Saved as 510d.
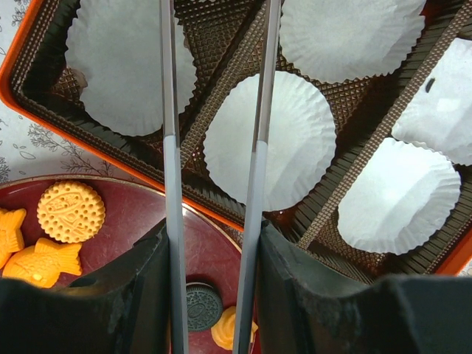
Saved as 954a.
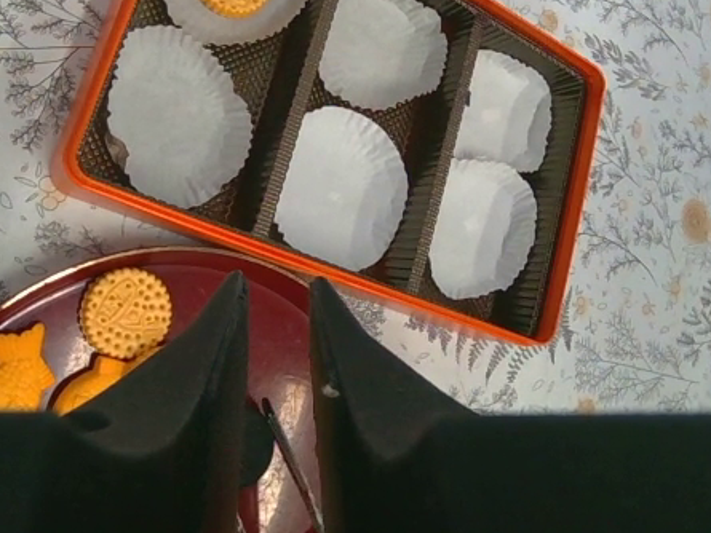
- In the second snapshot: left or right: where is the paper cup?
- left
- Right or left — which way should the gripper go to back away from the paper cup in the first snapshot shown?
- left
